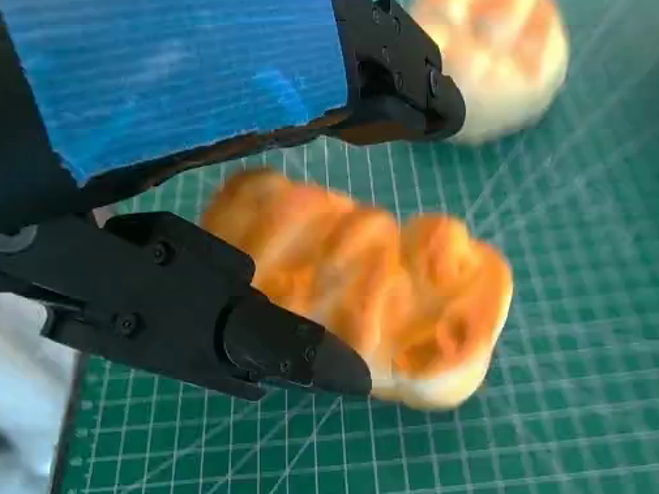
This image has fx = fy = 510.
depth to the point at column 269, row 476 = 16.8 cm
depth to the point at column 522, row 443 = 16.2 cm
depth to the point at column 478, row 398 = 17.2 cm
